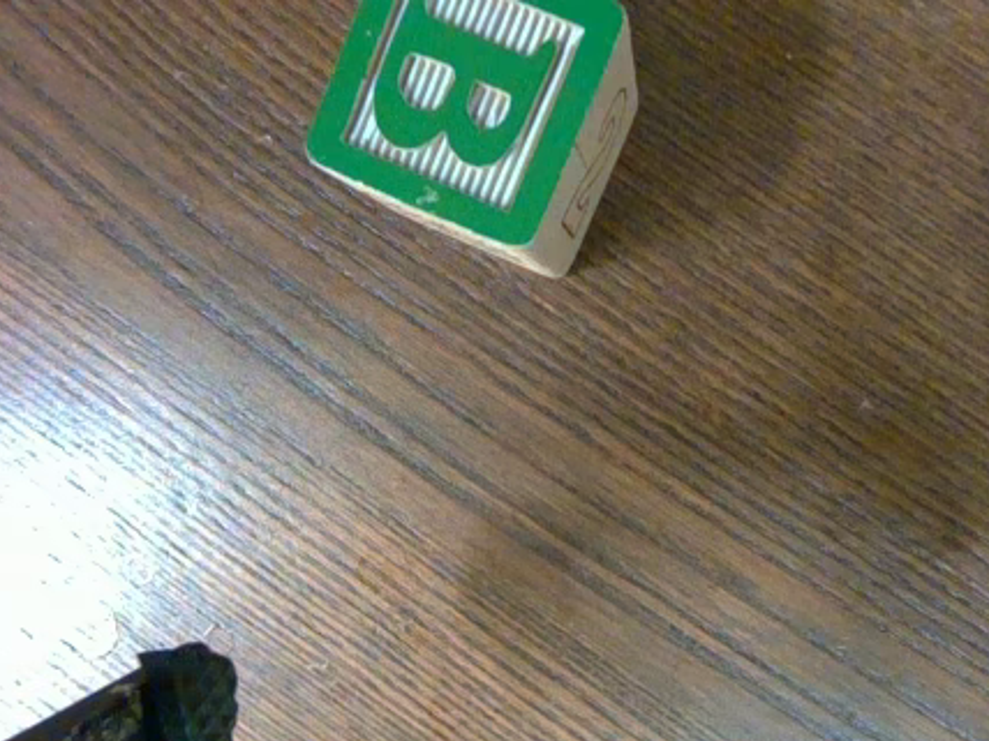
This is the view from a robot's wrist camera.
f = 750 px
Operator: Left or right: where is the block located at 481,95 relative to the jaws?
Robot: My answer: left.
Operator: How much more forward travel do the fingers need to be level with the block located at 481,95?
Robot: Looks like 2.9 centimetres.
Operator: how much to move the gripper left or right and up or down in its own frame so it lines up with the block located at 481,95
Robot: Move the gripper 1.4 centimetres left and 6.7 centimetres up.
